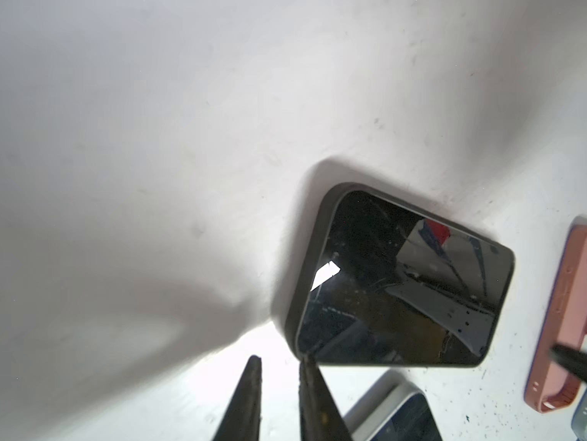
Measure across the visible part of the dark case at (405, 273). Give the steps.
Actual size ≈ 7.5 cm
Opposite edges: (373, 366), (427, 211)
Apparent size = √((427 - 373)² + (366 - 211)²) = 164 px
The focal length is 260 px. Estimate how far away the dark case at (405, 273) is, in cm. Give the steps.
Distance = focal length · actual size / apparent size = 260 · 7.5 / 164 = 11.9 cm
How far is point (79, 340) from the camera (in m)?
0.083
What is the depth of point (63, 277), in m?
0.078
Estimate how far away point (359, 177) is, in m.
0.114
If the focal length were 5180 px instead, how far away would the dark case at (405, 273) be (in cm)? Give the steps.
Distance = focal length · actual size / apparent size = 5180 · 7.5 / 164 = 236.9 cm
